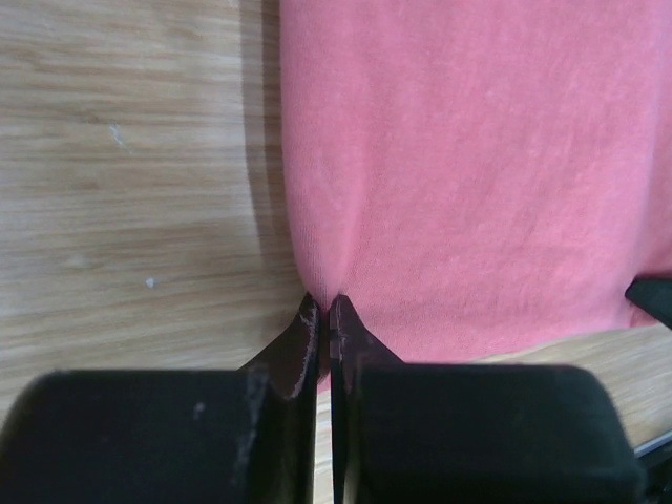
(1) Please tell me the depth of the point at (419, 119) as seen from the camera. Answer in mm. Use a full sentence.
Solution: In camera coordinates, the point at (419, 119) has a depth of 140 millimetres.
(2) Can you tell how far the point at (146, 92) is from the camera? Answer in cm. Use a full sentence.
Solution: Looking through the camera, the point at (146, 92) is about 11 centimetres away.
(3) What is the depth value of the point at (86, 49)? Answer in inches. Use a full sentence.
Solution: Looking through the camera, the point at (86, 49) is about 4 inches away.
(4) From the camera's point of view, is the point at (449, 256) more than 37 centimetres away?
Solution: No
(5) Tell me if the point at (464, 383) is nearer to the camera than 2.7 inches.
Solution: Yes
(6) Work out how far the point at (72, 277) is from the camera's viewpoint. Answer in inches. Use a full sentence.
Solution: Relative to the camera, the point at (72, 277) sits at a depth of 5 inches.
